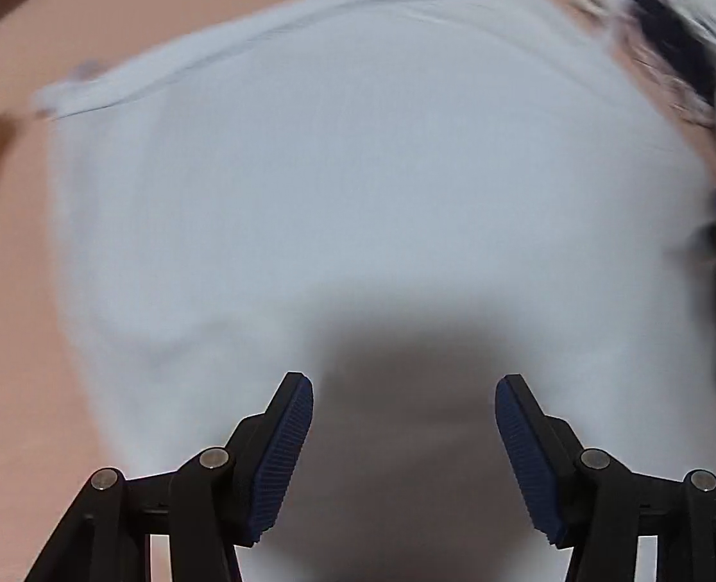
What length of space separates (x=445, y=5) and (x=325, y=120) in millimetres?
177

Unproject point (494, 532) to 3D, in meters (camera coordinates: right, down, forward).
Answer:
(0.068, 0.130, 0.172)

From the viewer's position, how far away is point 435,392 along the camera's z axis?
0.19 m

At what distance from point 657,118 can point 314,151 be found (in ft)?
0.97

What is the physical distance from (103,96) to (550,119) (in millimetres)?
361

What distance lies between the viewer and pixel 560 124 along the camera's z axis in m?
0.24

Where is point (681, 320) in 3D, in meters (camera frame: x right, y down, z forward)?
(0.216, 0.023, 0.201)

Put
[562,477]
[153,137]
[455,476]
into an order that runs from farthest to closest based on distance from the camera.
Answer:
[153,137], [455,476], [562,477]

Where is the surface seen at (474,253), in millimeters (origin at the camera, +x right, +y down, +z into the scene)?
(65, -21, 214)

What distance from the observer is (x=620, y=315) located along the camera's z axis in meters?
0.20

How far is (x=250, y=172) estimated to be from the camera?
0.751 feet

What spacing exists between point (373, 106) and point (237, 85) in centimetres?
10.3

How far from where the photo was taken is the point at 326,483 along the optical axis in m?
0.18

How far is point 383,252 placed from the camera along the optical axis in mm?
215

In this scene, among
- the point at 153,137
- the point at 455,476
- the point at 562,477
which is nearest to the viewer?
the point at 562,477

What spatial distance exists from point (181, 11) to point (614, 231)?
419 mm

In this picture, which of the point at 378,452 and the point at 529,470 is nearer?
the point at 529,470

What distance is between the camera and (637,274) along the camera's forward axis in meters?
0.21

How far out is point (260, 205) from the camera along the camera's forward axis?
223 mm

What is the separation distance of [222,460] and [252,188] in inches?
7.09

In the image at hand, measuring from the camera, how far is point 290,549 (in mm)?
171

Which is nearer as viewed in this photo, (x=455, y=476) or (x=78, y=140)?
(x=455, y=476)

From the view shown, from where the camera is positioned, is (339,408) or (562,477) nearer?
(562,477)
